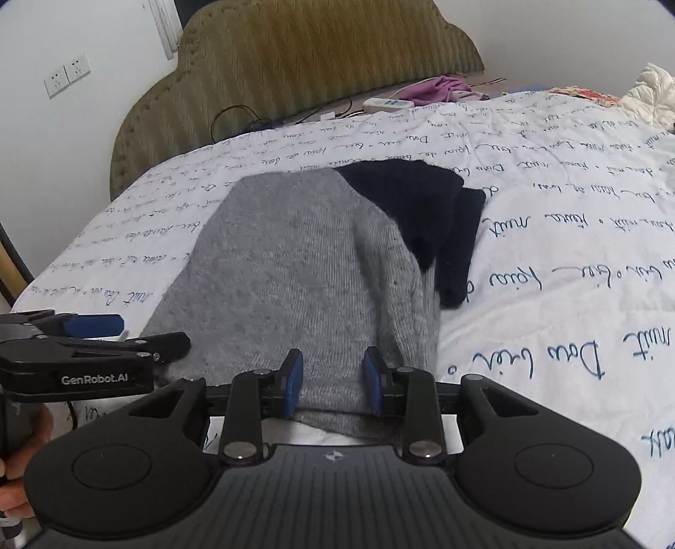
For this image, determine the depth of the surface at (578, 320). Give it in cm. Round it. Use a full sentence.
Relative to the camera, the surface at (578, 320) sits at a depth of 15 centimetres.
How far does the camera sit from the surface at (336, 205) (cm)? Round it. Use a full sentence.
The distance between the lens and the surface at (336, 205) is 24 centimetres.
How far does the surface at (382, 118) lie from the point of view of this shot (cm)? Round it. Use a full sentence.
Measured from the camera, the surface at (382, 118) is 59 centimetres away.
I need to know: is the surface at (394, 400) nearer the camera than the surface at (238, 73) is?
Yep
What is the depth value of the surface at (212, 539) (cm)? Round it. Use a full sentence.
In this image, the depth of the surface at (212, 539) is roughly 3 centimetres.
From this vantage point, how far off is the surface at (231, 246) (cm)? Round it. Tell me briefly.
The surface at (231, 246) sits 23 centimetres from the camera.
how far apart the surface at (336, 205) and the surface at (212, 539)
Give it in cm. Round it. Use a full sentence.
The direct distance between the surface at (336, 205) and the surface at (212, 539) works out to 23 centimetres.
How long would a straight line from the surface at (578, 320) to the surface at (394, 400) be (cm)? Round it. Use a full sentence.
distance from the surface at (578, 320) to the surface at (394, 400) is roughly 14 centimetres
